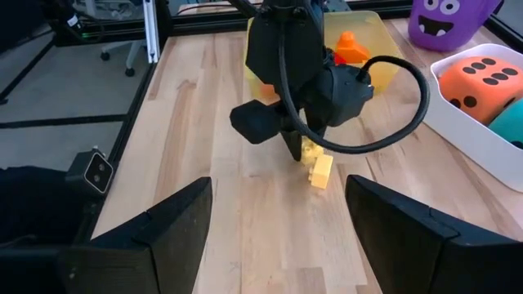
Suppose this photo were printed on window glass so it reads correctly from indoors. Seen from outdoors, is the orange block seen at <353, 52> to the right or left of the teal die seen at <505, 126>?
Right

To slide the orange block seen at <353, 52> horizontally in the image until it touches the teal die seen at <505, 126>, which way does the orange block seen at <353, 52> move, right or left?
Right

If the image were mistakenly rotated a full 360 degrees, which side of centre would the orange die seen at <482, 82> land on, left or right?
Right

